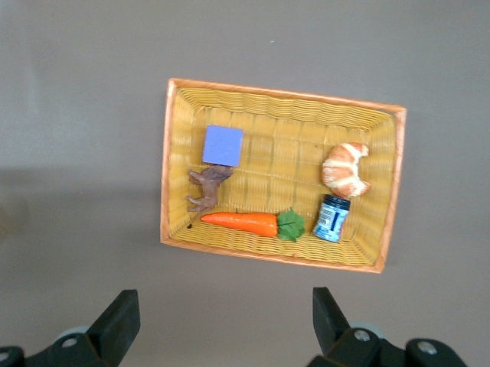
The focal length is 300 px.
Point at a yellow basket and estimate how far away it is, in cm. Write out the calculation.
Location: (292, 129)
Edges: (163, 162), (398, 189)
Span in the image = √((398 − 163)² + (189 − 162)²) = 237 px
Real span ≈ 39.9 cm
Distance = focal length × real span ÷ span in the image = 300 × 39.9 ÷ 237 = 50.5 cm
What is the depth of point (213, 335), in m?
0.596
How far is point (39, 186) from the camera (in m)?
0.577
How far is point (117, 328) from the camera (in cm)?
12.3
